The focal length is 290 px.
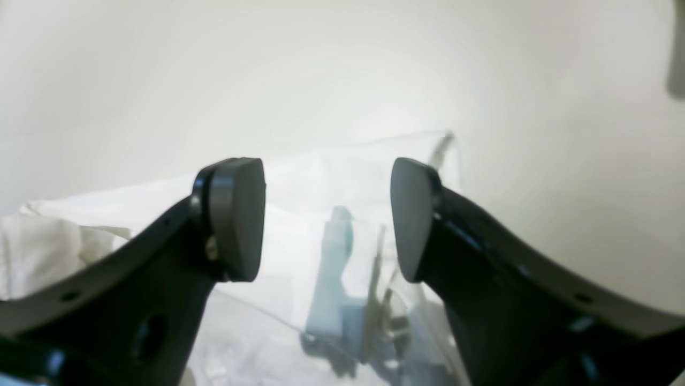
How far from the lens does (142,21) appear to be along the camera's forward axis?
276 millimetres

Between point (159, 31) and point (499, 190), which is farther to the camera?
point (159, 31)

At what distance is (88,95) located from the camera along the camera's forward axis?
29.5 cm

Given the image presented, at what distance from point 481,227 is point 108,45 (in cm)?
37.9

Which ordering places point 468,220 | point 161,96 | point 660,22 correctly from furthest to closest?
point 161,96 → point 660,22 → point 468,220

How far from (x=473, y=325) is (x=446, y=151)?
5.42 inches

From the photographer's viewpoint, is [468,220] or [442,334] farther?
[442,334]

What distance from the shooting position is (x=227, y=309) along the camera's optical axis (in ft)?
0.766

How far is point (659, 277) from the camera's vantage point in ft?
0.516

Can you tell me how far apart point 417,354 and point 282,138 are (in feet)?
0.583

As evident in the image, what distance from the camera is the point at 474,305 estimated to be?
0.070 m

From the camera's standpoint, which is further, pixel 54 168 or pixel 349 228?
pixel 54 168

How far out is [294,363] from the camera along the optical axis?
0.214 metres

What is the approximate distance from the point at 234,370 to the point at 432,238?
8.83 inches

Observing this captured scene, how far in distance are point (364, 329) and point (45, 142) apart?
1.264ft

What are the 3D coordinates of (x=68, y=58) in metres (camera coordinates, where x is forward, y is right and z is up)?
(0.308, -0.293, 0.144)

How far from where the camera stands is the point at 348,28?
0.706ft

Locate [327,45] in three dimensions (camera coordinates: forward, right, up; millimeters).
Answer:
(219, -11, 110)

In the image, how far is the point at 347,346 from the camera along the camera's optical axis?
0.202m

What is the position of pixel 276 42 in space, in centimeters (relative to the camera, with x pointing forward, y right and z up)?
(23.2, -5.3, 12.0)

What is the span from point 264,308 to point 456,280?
0.602ft

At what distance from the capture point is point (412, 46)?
0.201 meters

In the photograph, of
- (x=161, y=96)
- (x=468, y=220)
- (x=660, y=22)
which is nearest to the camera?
(x=468, y=220)
